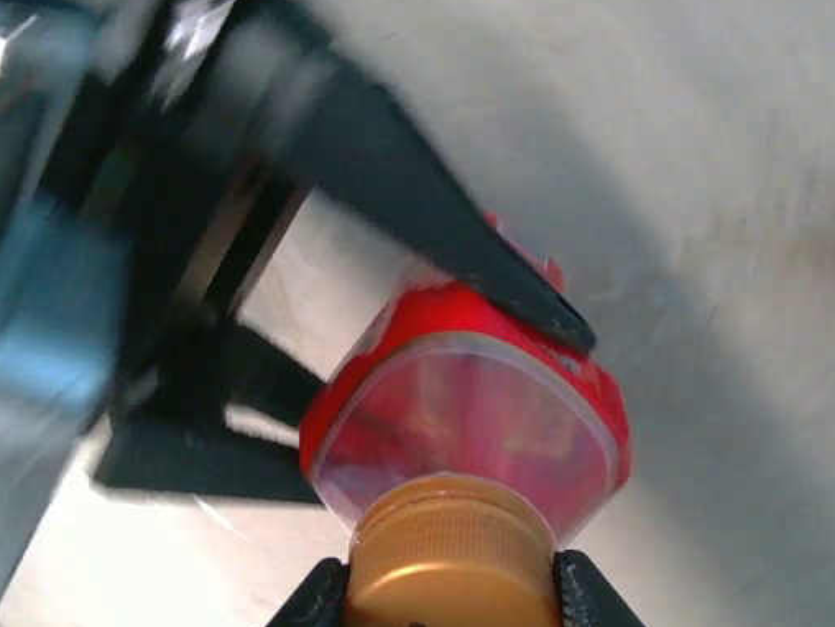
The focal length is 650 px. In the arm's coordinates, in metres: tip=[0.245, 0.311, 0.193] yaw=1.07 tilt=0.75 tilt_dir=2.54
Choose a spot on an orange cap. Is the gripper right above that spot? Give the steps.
Orange cap: pixel (451, 624)
Where the gripper would land: (417, 556)
Gap right in the picture ≈ -0.002 m
Gap up in the picture ≈ -0.003 m
Picture right, in the arm's axes = (cos(yaw), sin(yaw)) = (cos(1.07), sin(1.07)) = (0.480, 0.877)
Picture up, in the arm's axes = (-sin(yaw), cos(yaw)) = (-0.877, 0.480)
Move = gap right × picture right + gap up × picture up = -0.002 × (0.480, 0.877) + (-0.003) × (-0.877, 0.480) = (0.002, -0.003) m
Target = tip + move = (0.245, 0.311) + (0.002, -0.003) = (0.247, 0.308) m
Distance to move = √(0.002² + (-0.003)²) = 0.004 m
Lined up (within 0.02 m)? 0.004 < 0.02, so yes
